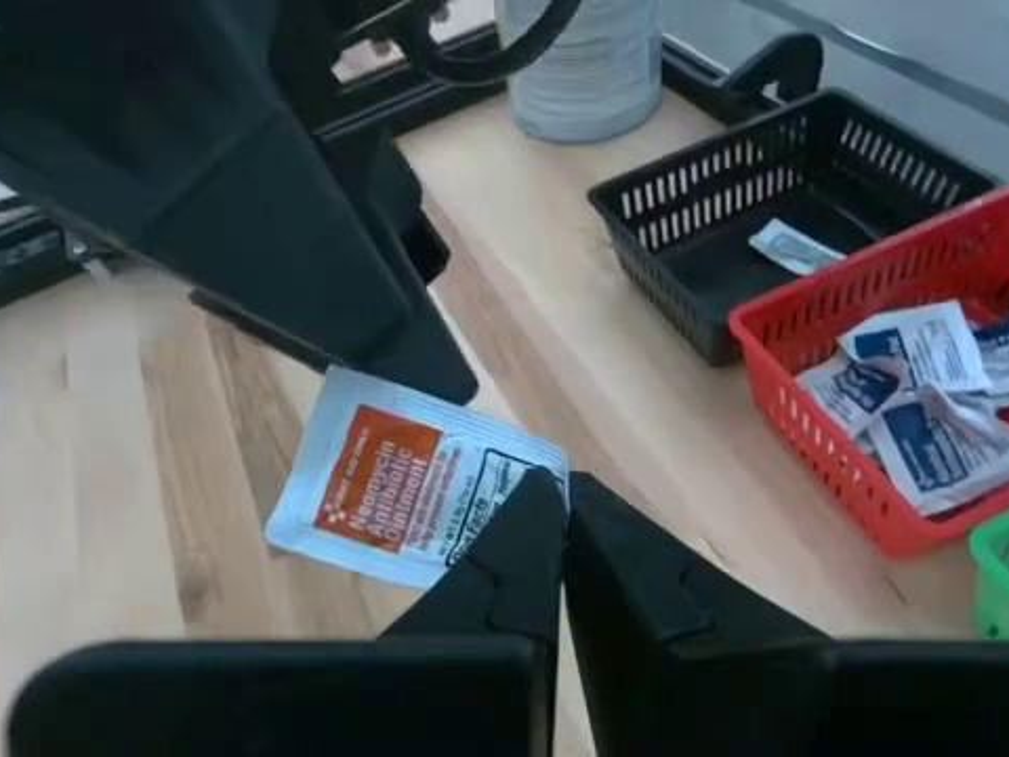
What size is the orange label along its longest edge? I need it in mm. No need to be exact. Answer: 21mm
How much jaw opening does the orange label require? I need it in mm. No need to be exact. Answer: 14mm
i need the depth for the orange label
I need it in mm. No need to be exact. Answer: 109mm
